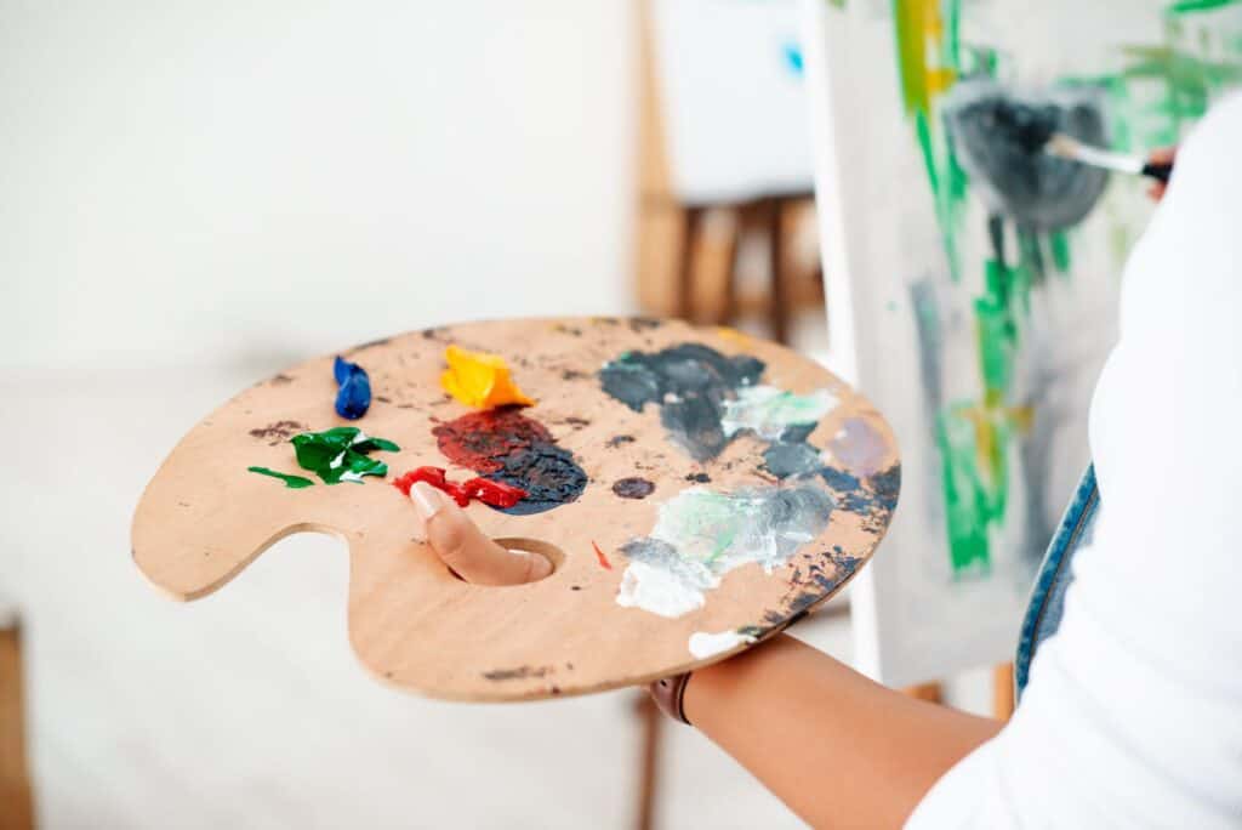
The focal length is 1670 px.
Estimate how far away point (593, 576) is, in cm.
76.2
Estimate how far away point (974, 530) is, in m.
1.086
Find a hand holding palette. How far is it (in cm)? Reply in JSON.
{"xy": [550, 473], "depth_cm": 83.8}
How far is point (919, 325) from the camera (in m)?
1.054
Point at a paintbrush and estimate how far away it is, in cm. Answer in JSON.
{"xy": [1105, 158], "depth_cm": 104.9}
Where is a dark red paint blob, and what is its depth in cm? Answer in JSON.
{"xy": [513, 456], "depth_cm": 85.0}
